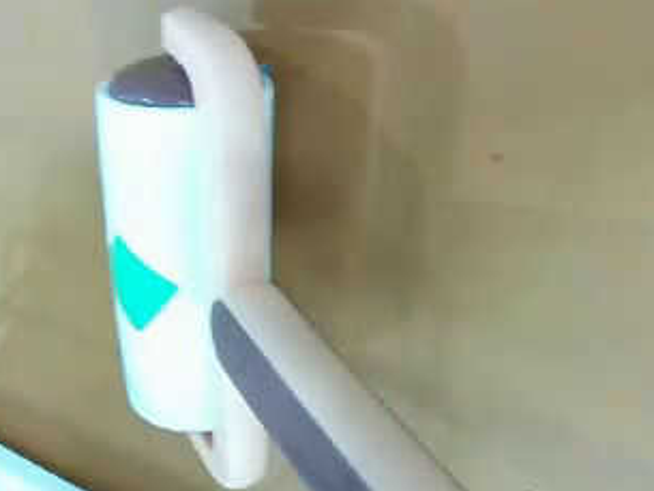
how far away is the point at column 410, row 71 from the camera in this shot 20 cm
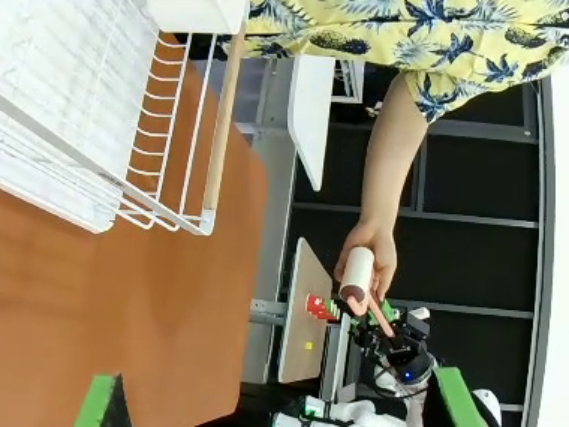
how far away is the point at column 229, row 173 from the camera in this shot 107 cm
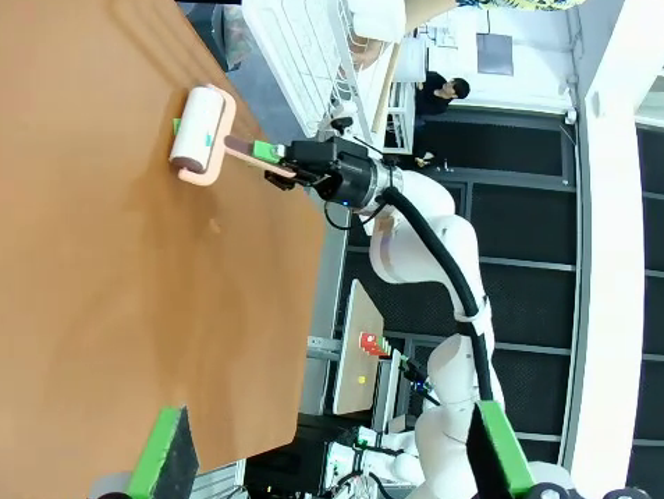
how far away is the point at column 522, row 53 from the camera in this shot 388 cm
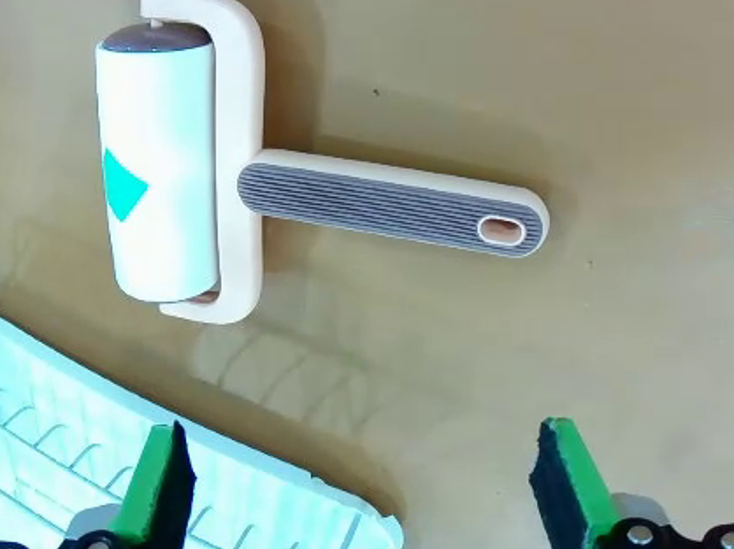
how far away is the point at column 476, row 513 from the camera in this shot 33 cm
